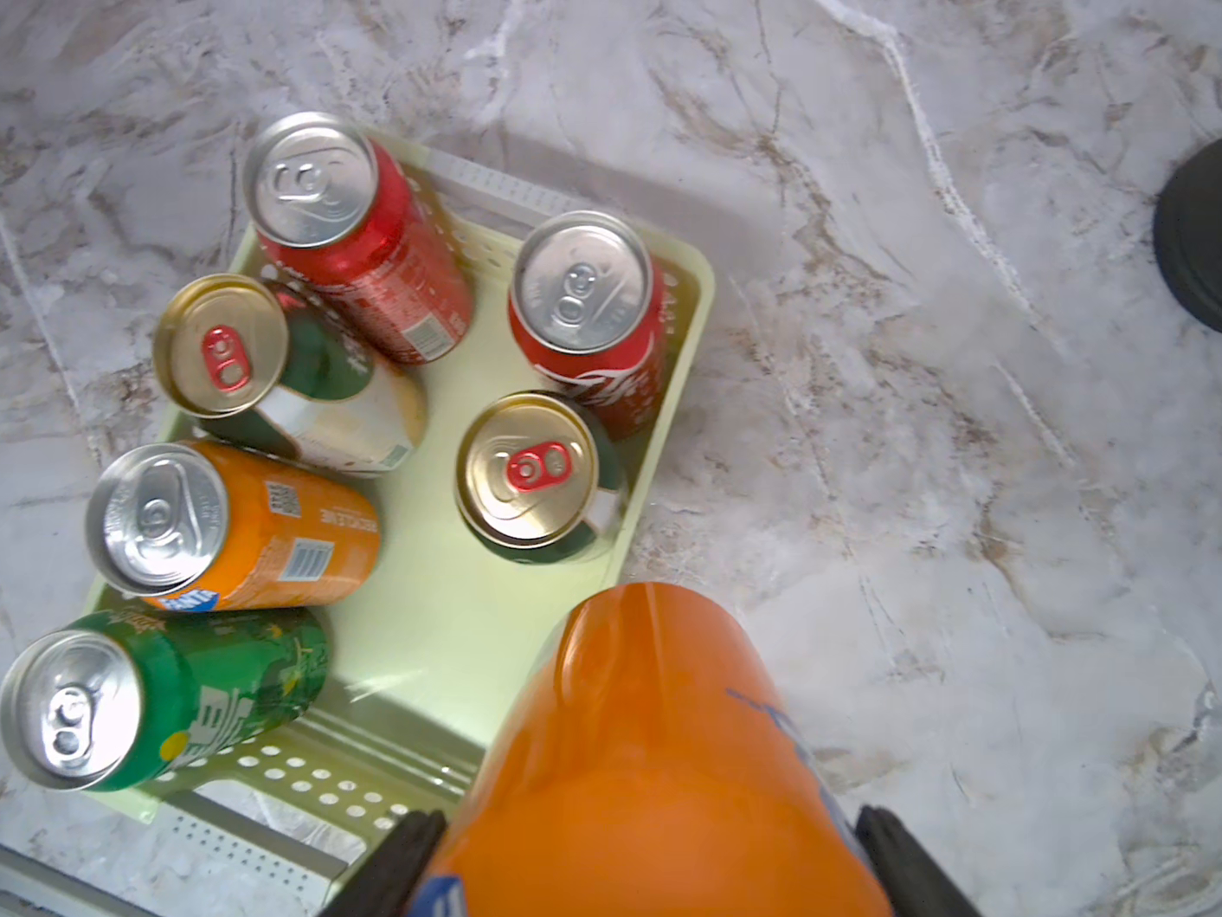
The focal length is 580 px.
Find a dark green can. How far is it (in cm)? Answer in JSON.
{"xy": [136, 691], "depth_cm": 21.2}
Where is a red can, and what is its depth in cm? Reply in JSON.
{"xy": [344, 229], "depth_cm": 23.1}
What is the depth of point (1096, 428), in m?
0.327
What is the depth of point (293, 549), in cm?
24.9
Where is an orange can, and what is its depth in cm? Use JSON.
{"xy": [216, 528], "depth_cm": 21.9}
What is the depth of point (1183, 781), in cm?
30.8
